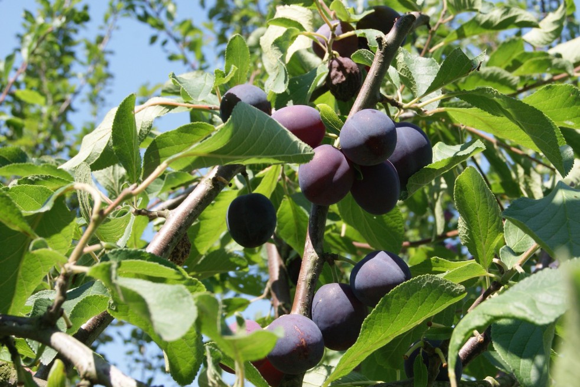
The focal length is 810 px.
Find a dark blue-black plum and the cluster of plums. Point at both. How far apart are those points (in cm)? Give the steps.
Dark blue-black plum: pixel (338, 315), depth ≈ 48.3 cm
Cluster of plums: pixel (370, 159), depth ≈ 48.4 cm
Offset across the image ≈ 9.5 cm
Depth offset = 48.4 − 48.3 = 0.1 cm
Total distance = √(offset across the image² + depth offset²) = √(9.5² + 0.1²) = 9.5 cm
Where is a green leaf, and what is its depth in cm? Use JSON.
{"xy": [245, 143], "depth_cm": 42.9}
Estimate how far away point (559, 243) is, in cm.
42.6
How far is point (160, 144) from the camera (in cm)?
52.4
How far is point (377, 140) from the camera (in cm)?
47.4
